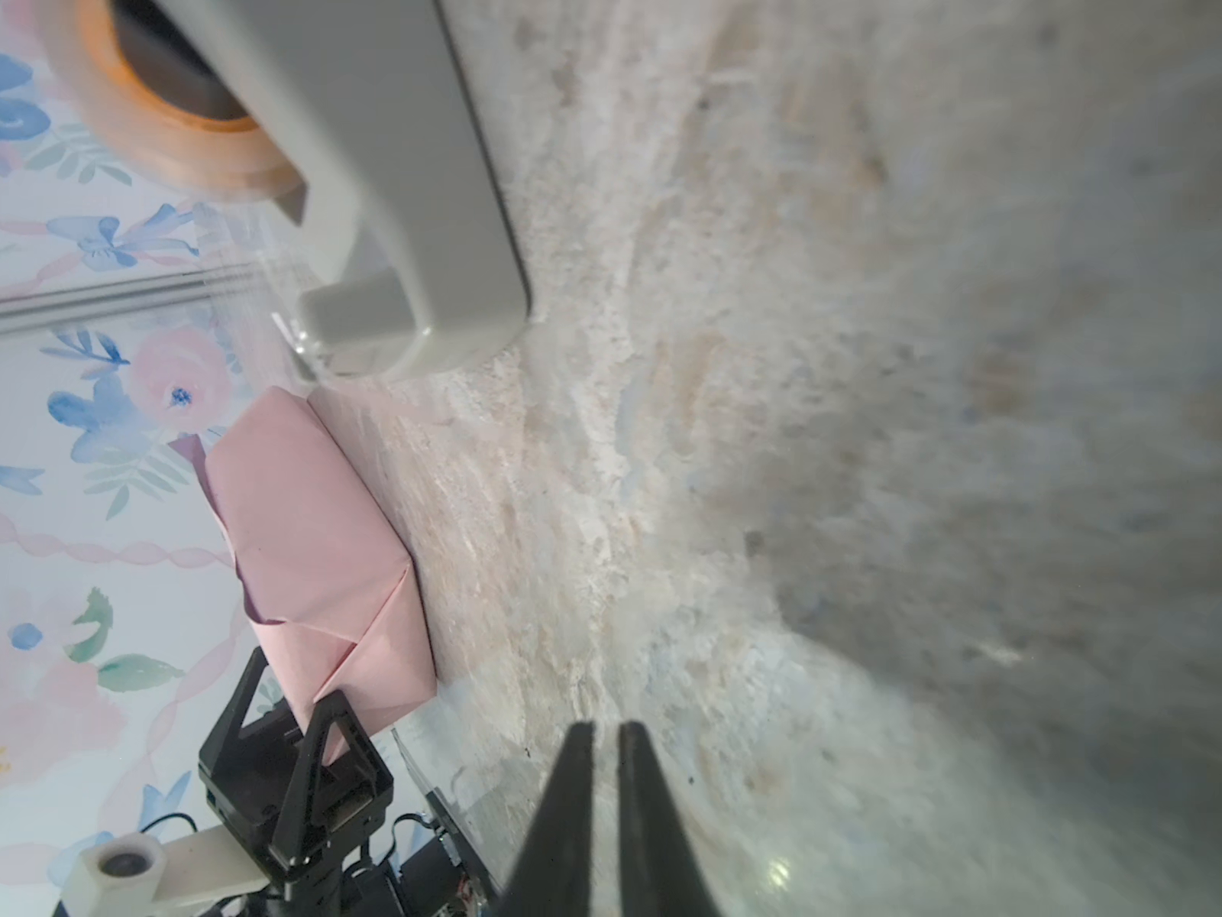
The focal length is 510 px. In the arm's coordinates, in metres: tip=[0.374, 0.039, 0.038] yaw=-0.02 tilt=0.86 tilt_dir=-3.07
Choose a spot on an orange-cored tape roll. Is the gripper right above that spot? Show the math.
Orange-cored tape roll: at (209, 157)
Spot straight below the gripper: (710, 653)
Error right in the picture ≈ -0.101 m
Error up in the picture ≈ 0.087 m
Picture right, in the arm's axes = (cos(yaw), sin(yaw)) = (cos(-0.02), sin(-0.02)) = (1.000, -0.020)
Picture up, in the arm's axes = (-sin(yaw), cos(yaw)) = (0.020, 1.000)
Move = error right · picture right + error up · picture up = -0.101 · (1.000, -0.020) + 0.087 · (0.020, 1.000) = (-0.099, 0.089) m
Target = tip + move = (0.374, 0.039) + (-0.099, 0.089) = (0.275, 0.128) m
Distance to move = √((-0.099)² + 0.089²) = 0.133 m
Lined up (within 0.02 m)? 0.133 ≥ 0.02, so no
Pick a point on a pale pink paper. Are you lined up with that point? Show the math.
Pale pink paper: at (326, 571)
Spot straight below the gripper: (710, 653)
Error right in the picture ≈ -0.216 m
Error up in the picture ≈ -0.101 m, after correcting for the viewing angle (in raw pixels, the point is above the landing spot)
Picture right, in the arm's axes = (cos(yaw), sin(yaw)) = (cos(-0.02), sin(-0.02)) = (1.000, -0.020)
Picture up, in the arm's axes = (-sin(yaw), cos(yaw)) = (0.020, 1.000)
Move = error right · picture right + error up · picture up = -0.216 · (1.000, -0.020) + (-0.101) · (0.020, 1.000) = (-0.218, -0.097) m
Target = tip + move = (0.374, 0.039) + (-0.218, -0.097) = (0.156, -0.058) m
Distance to move = √((-0.218)² + (-0.097)²) = 0.239 m
Lined up (within 0.02 m)? 0.239 ≥ 0.02, so no
